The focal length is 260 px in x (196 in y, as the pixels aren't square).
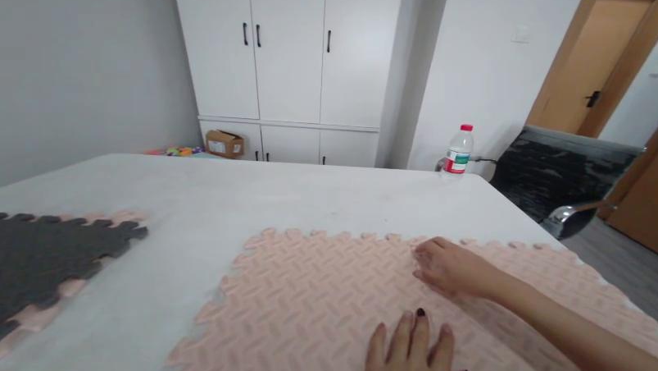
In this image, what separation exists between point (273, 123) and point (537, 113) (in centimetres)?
155.3

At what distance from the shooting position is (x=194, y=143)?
1.715 m

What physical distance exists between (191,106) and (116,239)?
138.5cm

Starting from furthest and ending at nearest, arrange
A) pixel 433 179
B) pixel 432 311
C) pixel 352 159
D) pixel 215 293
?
pixel 352 159 > pixel 433 179 > pixel 215 293 > pixel 432 311

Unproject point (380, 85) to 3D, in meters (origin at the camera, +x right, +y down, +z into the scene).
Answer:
(0.291, -0.740, 1.313)

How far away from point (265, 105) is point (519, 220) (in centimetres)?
144.1

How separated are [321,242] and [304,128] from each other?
4.174 feet

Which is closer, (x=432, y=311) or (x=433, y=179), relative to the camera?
(x=432, y=311)

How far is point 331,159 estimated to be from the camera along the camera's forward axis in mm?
1707

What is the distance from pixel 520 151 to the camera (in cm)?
117.8

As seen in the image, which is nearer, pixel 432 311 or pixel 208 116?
pixel 432 311

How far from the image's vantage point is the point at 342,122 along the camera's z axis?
4.978 feet

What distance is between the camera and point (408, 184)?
2.408ft

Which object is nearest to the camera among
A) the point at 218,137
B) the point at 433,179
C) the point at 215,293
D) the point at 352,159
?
the point at 215,293

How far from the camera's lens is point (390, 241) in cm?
48.8

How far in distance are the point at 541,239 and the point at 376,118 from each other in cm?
120.1

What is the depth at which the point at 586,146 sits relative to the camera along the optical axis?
942 millimetres

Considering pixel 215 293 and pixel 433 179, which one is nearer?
pixel 215 293

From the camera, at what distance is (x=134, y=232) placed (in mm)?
515

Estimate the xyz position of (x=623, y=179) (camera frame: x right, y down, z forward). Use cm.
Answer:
(208.7, -4.5, 159.2)

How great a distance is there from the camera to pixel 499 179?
1.268m

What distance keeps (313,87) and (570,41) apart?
1312mm

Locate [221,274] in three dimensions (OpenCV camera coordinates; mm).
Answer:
(-154, 166, 428)
